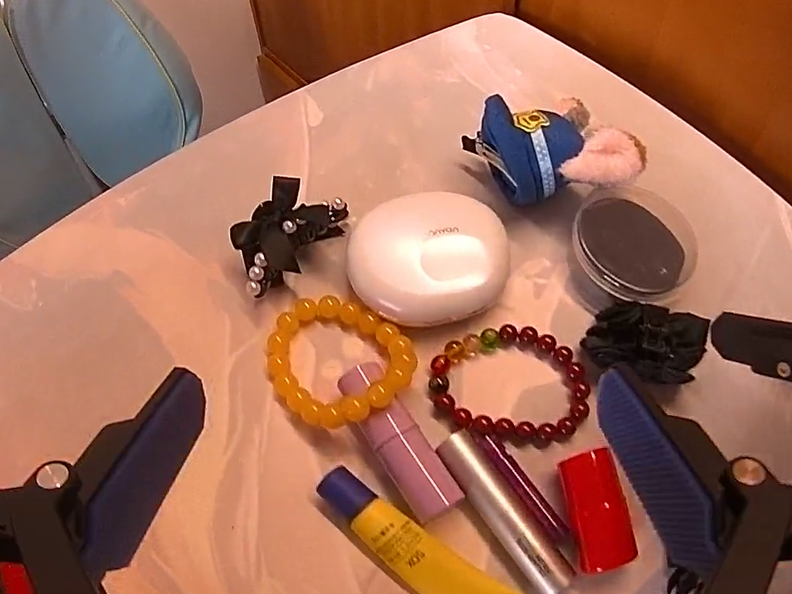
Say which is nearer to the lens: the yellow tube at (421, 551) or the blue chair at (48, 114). The yellow tube is closest.
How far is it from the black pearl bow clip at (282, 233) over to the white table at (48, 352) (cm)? It's about 16.9 cm.
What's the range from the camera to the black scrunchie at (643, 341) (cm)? 20.5 cm from the camera.
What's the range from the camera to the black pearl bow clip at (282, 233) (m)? Close to 0.250 m.
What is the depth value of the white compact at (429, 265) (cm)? It's 23.5 cm away.
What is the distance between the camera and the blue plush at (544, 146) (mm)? That's 252 mm.
